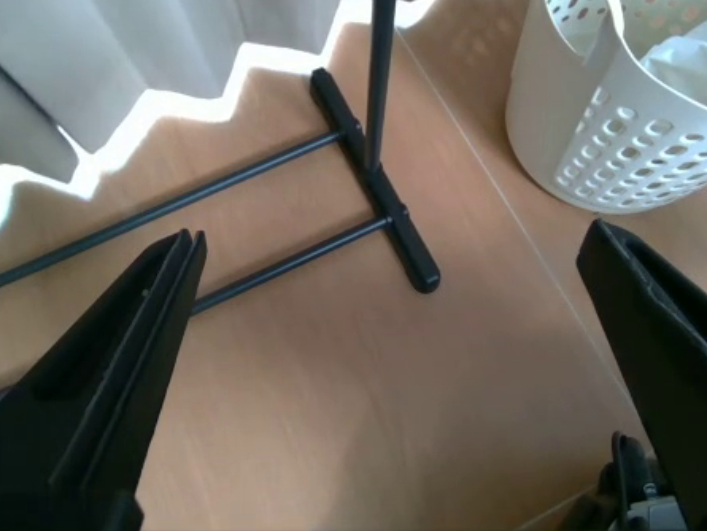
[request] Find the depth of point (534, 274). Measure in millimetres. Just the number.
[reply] 785
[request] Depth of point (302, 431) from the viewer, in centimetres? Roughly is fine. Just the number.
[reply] 72
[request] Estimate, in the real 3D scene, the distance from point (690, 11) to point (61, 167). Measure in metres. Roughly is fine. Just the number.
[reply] 0.99
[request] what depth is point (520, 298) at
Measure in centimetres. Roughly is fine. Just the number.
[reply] 77
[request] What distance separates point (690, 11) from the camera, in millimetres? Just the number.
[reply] 782
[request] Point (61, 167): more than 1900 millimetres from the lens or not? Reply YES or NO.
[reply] NO
